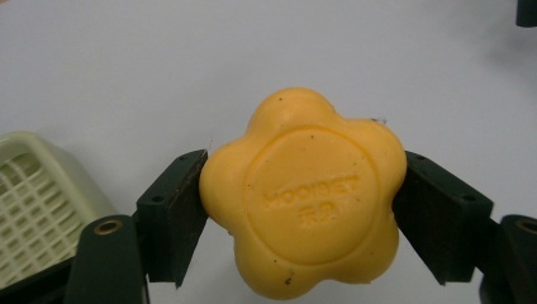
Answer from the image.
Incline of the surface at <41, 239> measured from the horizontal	0°
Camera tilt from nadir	26°
